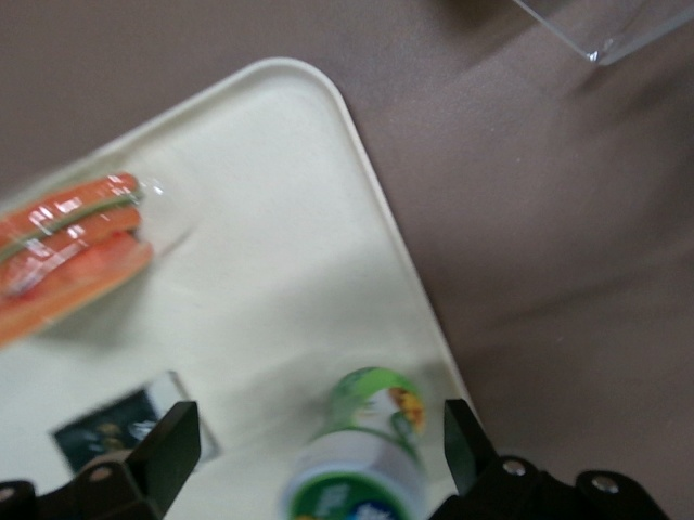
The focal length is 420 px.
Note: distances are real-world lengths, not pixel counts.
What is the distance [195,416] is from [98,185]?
13.5cm

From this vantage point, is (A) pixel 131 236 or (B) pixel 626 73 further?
(A) pixel 131 236

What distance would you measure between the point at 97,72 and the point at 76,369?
17.6 centimetres

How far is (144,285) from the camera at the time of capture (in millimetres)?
237

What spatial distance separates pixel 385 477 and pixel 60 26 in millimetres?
273

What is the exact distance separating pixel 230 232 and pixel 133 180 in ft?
0.196

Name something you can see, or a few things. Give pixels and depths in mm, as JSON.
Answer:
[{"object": "cream tray", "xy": [271, 218], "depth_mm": 218}, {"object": "green gum", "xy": [364, 454], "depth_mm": 149}]

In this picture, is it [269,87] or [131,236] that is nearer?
[269,87]

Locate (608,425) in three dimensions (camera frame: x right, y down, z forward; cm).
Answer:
(12.9, 8.3, 20.7)

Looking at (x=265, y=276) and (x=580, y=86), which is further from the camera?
(x=265, y=276)

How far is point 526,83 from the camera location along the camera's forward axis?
18.8cm

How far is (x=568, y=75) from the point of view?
185 millimetres

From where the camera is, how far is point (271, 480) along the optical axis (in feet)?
0.800

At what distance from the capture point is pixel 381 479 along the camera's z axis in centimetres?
14.2

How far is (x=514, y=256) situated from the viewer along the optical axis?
202mm

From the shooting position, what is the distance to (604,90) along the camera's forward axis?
18.4 cm

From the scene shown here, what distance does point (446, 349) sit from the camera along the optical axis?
0.693 ft

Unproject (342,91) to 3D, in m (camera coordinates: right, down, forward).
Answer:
(-0.005, -0.083, 0.203)
